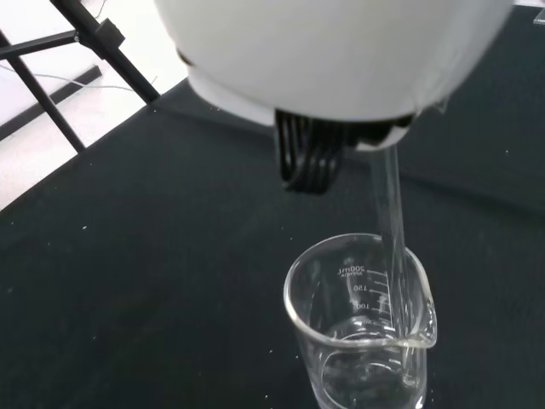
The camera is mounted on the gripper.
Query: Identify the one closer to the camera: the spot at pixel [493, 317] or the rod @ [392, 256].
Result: Between the spot at pixel [493, 317] and the rod @ [392, 256], the one that comes first in depth is the rod @ [392, 256].
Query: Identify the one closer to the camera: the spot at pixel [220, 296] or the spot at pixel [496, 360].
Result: Between the spot at pixel [220, 296] and the spot at pixel [496, 360], the one that comes first in depth is the spot at pixel [496, 360].
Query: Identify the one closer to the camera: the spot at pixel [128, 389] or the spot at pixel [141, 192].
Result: Between the spot at pixel [128, 389] and the spot at pixel [141, 192], the one that comes first in depth is the spot at pixel [128, 389].
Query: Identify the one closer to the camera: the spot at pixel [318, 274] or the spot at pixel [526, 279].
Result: Between the spot at pixel [318, 274] and the spot at pixel [526, 279], the one that comes first in depth is the spot at pixel [318, 274].
